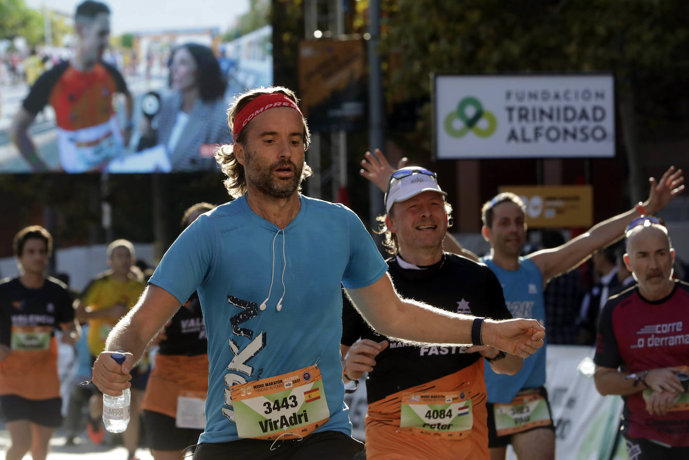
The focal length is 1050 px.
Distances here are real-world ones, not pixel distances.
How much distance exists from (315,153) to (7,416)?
11465 millimetres

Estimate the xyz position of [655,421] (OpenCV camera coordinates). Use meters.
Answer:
(1.67, 1.03, 5.67)

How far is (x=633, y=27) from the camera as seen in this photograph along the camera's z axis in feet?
53.1

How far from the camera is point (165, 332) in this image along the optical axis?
24.0ft

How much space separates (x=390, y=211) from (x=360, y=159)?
773 inches

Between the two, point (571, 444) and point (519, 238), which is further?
point (571, 444)

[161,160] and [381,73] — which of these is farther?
[161,160]

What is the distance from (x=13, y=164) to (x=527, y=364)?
58.7ft

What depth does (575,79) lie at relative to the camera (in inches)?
434

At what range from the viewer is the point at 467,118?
428 inches

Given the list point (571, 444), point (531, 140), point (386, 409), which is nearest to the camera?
point (386, 409)

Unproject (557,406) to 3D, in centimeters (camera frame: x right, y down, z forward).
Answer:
(186, 154, 921)

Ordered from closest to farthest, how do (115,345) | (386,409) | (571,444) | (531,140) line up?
(115,345) → (386,409) → (571,444) → (531,140)

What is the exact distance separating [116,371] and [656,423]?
3.58 m

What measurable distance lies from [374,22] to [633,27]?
4149 millimetres

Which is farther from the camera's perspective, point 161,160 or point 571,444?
point 161,160

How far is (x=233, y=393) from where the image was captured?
140 inches

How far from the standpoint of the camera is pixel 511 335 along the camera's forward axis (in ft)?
12.2

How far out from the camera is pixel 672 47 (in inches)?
639

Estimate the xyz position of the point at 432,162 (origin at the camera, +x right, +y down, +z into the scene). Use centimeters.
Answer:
(244, -187, 2926)

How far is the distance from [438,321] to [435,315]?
31 millimetres

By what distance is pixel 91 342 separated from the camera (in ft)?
37.7

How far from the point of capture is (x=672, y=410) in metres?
5.65
